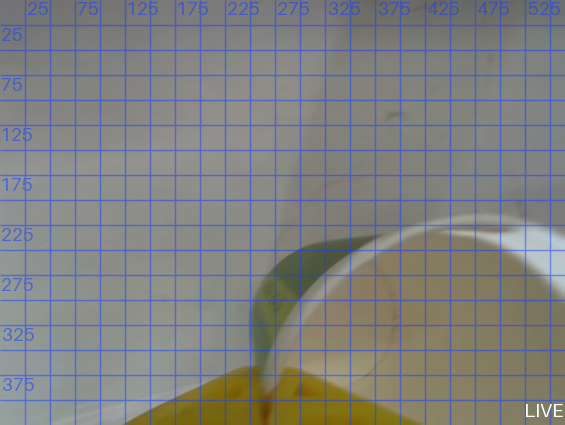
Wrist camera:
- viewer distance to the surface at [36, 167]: 0.163 m
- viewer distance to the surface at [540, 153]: 0.228 m
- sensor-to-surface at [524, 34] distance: 0.223 m
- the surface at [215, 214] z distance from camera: 0.183 m
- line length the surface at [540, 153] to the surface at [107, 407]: 0.230 m
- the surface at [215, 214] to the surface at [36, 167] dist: 0.070 m
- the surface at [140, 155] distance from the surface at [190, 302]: 0.061 m
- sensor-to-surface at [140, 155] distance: 0.173 m
